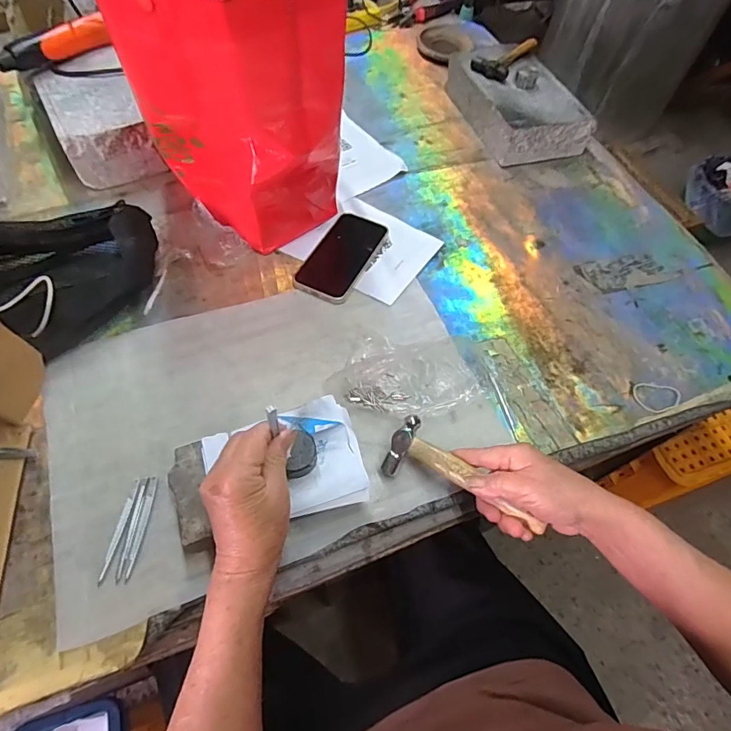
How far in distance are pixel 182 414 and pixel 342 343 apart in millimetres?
189

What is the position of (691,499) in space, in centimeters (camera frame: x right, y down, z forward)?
(72.2, 29.8, 98.7)

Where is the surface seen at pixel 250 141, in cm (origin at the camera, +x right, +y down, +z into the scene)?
(-12.1, -23.7, 48.5)

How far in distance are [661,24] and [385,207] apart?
1224 millimetres

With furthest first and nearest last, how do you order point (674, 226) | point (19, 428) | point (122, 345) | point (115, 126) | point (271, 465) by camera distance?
point (674, 226) > point (115, 126) > point (122, 345) > point (19, 428) > point (271, 465)

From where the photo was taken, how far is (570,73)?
4.762 ft

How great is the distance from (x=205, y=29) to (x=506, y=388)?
17.13 inches

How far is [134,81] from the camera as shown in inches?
17.68

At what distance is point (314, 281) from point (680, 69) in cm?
153.6

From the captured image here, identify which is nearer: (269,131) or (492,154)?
(269,131)

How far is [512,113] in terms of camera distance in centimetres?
68.0

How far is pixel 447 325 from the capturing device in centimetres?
55.1

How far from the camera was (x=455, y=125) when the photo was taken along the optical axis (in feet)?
2.481

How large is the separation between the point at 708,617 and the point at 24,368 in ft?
1.943

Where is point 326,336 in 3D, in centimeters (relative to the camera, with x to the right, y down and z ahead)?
(-4.5, -3.4, 53.1)

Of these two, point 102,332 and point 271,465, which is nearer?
point 271,465

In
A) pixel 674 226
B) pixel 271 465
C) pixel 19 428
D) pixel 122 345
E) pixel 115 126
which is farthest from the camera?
pixel 674 226

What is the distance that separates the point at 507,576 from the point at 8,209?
75.9 cm

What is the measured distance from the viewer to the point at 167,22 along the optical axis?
14.61 inches

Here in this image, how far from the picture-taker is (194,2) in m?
0.353

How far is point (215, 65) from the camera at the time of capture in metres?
0.395

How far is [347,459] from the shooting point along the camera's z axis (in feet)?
1.357
